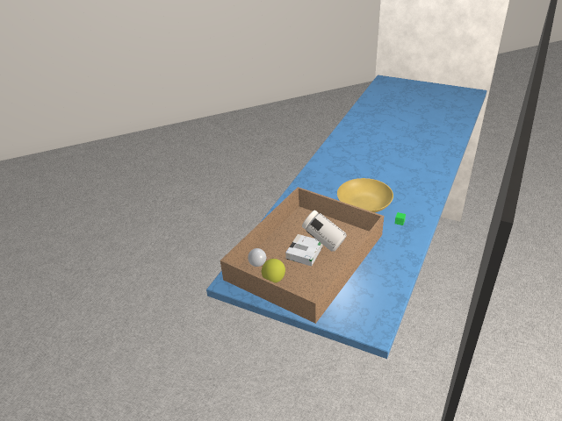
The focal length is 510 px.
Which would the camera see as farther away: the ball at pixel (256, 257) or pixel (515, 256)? Pixel (515, 256)
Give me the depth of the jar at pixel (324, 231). 4.7 ft
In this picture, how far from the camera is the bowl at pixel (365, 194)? 5.6 ft
